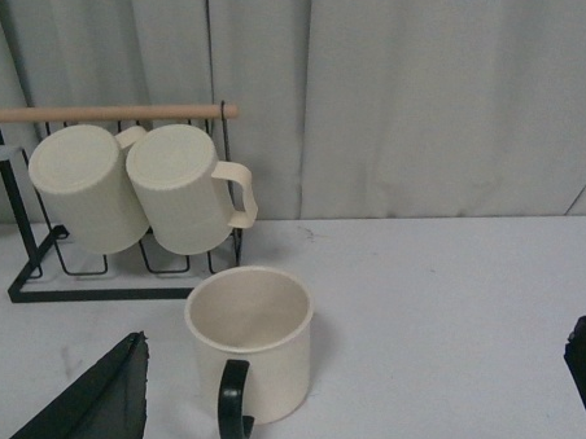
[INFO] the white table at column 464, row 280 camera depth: 539 mm
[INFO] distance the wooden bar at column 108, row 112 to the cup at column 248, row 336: 244 mm
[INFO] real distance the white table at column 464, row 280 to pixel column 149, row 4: 412 mm
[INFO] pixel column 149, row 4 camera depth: 471 mm
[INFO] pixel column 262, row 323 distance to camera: 443 mm
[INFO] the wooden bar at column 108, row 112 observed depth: 481 mm
